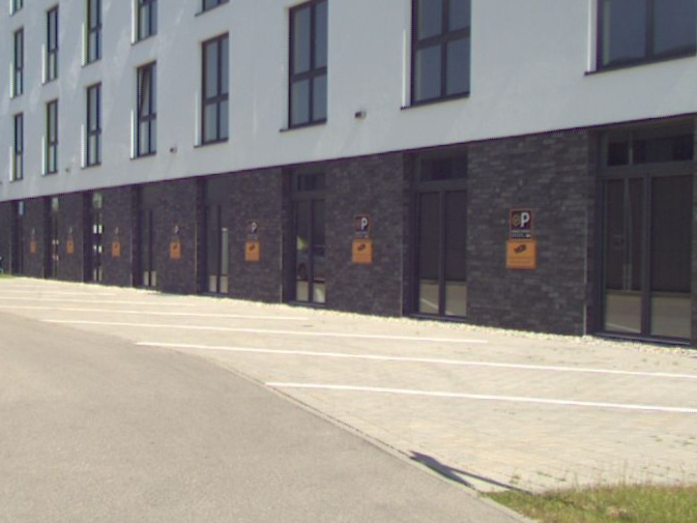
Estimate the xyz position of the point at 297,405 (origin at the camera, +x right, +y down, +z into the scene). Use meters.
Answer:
(-0.44, 1.17, 8.70)

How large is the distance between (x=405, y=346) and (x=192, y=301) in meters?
10.2

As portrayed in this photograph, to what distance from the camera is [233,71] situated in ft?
77.0

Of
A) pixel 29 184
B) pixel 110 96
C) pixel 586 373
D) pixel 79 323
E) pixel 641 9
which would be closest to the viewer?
pixel 586 373

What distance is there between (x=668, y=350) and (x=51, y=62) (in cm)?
2661

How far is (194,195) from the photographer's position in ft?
83.1

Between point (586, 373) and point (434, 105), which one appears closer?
point (586, 373)

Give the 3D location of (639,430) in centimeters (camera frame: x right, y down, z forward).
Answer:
(198, 115, 775)

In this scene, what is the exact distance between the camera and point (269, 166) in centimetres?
2219

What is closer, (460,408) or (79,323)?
(460,408)

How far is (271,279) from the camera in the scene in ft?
72.4

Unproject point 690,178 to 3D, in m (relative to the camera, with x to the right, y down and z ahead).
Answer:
(4.30, -1.04, 14.43)

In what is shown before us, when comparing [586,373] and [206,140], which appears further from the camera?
[206,140]

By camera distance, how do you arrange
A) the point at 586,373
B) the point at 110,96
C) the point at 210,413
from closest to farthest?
1. the point at 210,413
2. the point at 586,373
3. the point at 110,96

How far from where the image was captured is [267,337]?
1472 centimetres

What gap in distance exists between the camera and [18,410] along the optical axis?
26.5 feet

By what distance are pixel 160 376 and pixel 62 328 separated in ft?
20.4

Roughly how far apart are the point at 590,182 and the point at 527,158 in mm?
1126

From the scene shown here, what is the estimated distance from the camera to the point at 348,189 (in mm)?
19865

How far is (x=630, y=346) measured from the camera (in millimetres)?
13820

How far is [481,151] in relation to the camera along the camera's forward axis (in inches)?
665

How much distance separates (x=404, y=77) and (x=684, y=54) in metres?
5.69

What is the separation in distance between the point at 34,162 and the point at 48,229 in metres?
2.46
